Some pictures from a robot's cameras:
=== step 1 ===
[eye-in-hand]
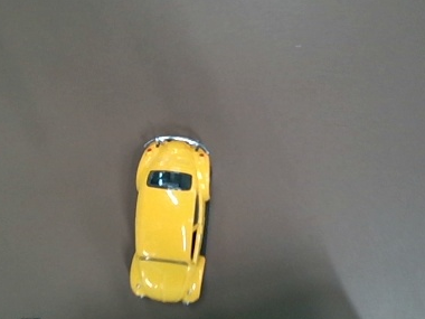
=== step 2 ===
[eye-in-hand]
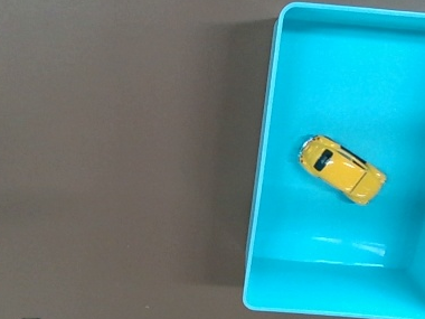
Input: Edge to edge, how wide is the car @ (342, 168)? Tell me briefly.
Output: Edge to edge, the car @ (342, 168) spans 4.3 cm.
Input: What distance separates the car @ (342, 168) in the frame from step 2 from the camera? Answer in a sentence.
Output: From where the picture was taken, the car @ (342, 168) in the frame from step 2 is about 48.7 cm away.
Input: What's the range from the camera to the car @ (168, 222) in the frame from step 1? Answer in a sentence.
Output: The car @ (168, 222) in the frame from step 1 is at a depth of 25.5 cm.
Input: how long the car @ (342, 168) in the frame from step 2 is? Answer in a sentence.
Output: The longest side of the car @ (342, 168) in the frame from step 2 is approximately 10.3 cm.
